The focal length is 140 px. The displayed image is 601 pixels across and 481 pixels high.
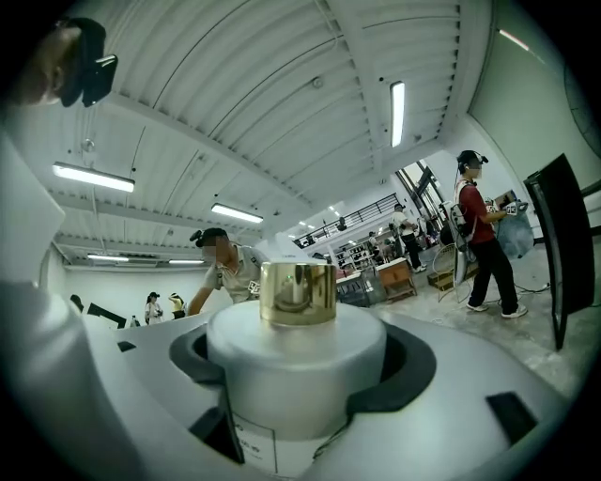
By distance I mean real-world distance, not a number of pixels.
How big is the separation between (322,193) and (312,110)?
215.3cm

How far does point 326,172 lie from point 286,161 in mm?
956

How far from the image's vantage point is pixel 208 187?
204.8 centimetres

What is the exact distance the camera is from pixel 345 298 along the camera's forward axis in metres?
3.073

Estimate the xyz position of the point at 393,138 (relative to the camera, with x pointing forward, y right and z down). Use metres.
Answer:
(1.697, 1.494, -1.553)

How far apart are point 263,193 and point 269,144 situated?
1.143m

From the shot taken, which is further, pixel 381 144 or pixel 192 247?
pixel 192 247

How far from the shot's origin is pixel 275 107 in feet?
4.135

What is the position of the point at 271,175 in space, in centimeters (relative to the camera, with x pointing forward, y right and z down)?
(234.8, -46.9, -109.9)

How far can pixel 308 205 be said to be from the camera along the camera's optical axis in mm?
3553

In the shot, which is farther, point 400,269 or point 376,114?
point 400,269

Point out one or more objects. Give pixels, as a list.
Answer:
- gold-capped white bottle [296, 365]

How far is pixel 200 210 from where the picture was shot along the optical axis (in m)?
2.516

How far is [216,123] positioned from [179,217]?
2.139 metres

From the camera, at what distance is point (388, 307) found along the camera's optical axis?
220.6cm

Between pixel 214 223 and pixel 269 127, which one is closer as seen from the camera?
pixel 269 127

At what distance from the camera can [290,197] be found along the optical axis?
2830 millimetres

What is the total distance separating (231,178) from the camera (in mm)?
2066
